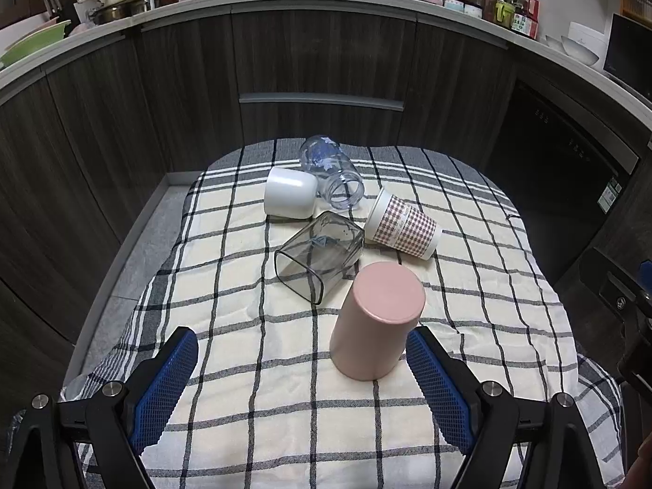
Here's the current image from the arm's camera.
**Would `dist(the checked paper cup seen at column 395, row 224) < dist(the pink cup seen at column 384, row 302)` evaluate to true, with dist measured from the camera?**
No.

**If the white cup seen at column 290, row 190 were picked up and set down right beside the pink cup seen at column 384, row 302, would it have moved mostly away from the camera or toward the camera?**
Toward the camera.

